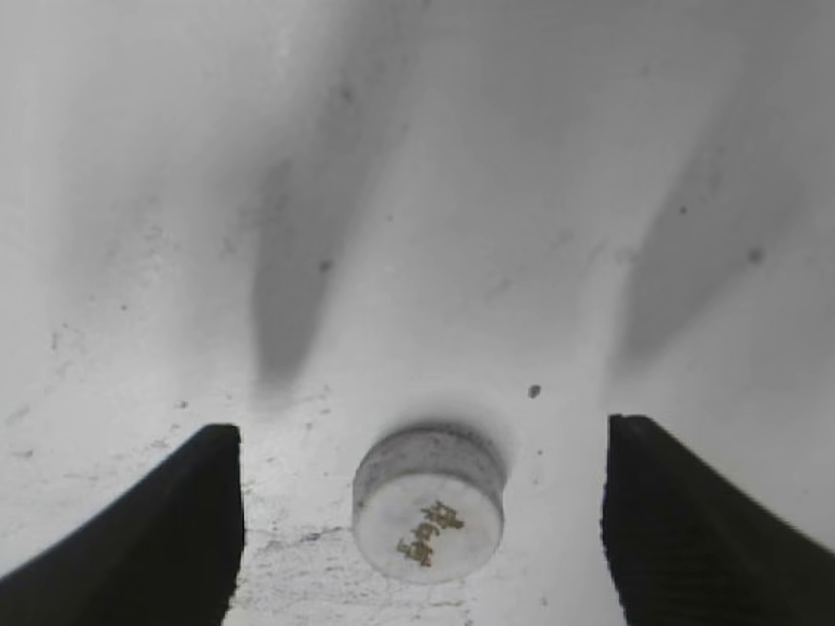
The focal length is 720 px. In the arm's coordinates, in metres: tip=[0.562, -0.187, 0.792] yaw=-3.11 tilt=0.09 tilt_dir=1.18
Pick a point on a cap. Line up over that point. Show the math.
Cap: at (429, 504)
Where the gripper would land: (430, 426)
Offset right in the image ≈ 0.001 m
Offset up in the image ≈ -0.011 m
Image right, in the arm's axes = (cos(yaw), sin(yaw)) = (cos(-3.11), sin(-3.11)) = (-1.000, -0.032)
Image up, in the arm's axes = (-sin(yaw), cos(yaw)) = (0.032, -1.000)
Move = offset right × image right + offset up × image up = 0.001 × (-1.000, -0.032) + (-0.011) × (0.032, -1.000) = (-0.001, 0.011) m
New position = tip + move = (0.562, -0.187) + (-0.001, 0.011) = (0.561, -0.176) m
Distance to move = √((-0.001)² + 0.011²) = 0.011 m
Lined up to begin with (within 0.02 m)? 0.011 < 0.02, so yes
